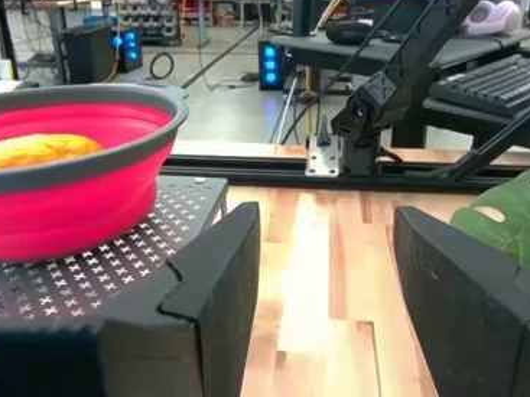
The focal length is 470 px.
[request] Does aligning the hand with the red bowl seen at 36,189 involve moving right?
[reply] No.
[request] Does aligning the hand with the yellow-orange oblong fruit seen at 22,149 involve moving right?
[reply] No.
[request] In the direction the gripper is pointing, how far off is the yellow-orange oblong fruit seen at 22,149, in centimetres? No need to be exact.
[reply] Looks like 22 centimeters.
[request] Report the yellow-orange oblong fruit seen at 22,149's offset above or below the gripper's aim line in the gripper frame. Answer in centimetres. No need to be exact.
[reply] Shift 7 centimeters down.
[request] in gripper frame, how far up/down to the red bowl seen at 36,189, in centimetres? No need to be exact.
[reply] Move the gripper 6 centimeters down.
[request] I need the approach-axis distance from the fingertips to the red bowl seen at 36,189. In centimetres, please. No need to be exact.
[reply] I'd say 13 centimeters.
